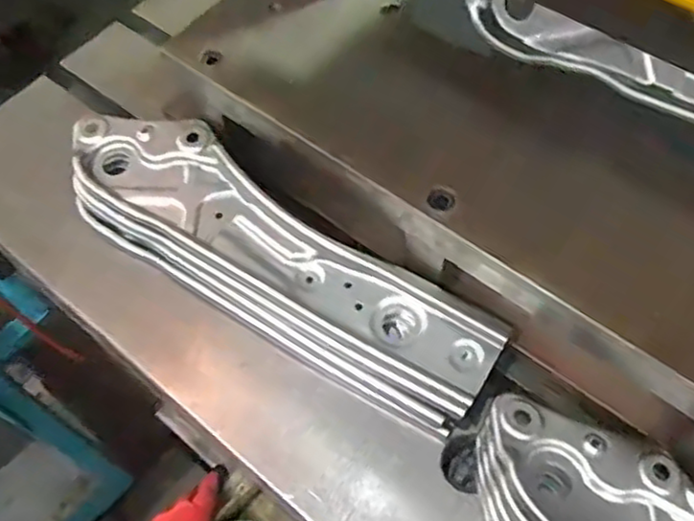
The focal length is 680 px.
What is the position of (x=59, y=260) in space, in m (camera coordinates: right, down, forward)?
(-0.415, 0.001, 0.988)

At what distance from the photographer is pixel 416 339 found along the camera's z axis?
21.64 inches

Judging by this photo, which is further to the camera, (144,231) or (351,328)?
(144,231)

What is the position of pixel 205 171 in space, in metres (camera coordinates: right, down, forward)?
(-0.130, -0.082, 0.628)

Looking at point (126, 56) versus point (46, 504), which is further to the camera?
point (46, 504)

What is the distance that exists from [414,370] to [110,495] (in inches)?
45.78

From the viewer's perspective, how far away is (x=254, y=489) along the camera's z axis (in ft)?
2.204

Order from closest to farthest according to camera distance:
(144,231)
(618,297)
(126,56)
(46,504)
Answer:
(618,297)
(144,231)
(126,56)
(46,504)

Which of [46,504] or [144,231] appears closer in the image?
[144,231]

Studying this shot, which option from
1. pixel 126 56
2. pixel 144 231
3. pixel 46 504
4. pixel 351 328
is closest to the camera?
pixel 351 328

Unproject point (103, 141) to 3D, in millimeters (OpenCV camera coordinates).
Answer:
(-234, -114, 655)

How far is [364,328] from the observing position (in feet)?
1.814

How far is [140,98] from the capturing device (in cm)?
91.6

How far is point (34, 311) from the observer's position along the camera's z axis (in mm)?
1012

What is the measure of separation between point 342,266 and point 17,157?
0.489 metres

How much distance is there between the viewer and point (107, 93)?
883 millimetres

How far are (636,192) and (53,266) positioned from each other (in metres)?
0.806

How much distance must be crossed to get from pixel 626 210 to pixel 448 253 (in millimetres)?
141

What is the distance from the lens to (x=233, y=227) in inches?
23.65

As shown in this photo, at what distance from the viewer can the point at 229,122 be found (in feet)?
2.079

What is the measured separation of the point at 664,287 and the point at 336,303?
24.8 cm

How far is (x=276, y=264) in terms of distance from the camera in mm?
589

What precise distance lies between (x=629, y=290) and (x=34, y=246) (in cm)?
78.0
